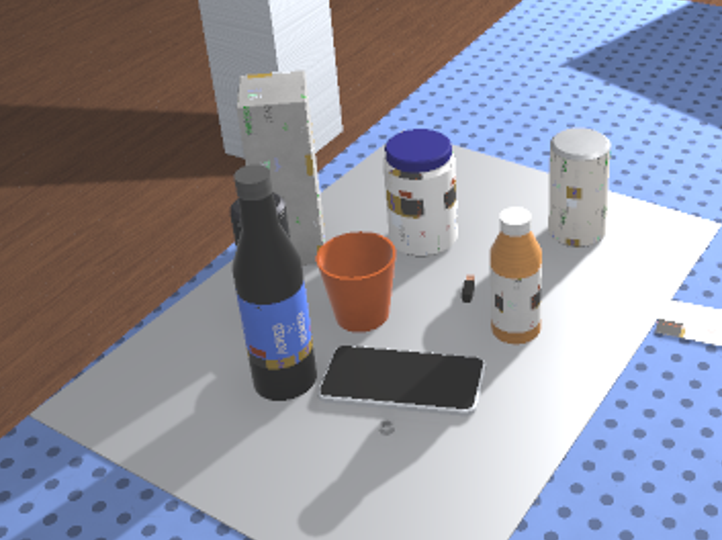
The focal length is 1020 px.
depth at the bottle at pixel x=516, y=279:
96.1 centimetres.
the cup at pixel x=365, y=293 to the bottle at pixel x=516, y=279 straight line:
15.0 centimetres.
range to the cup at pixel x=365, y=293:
100.8 centimetres.
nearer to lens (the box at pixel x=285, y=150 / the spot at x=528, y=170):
The box at pixel x=285, y=150.
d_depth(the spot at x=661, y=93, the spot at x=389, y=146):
30.6 centimetres.
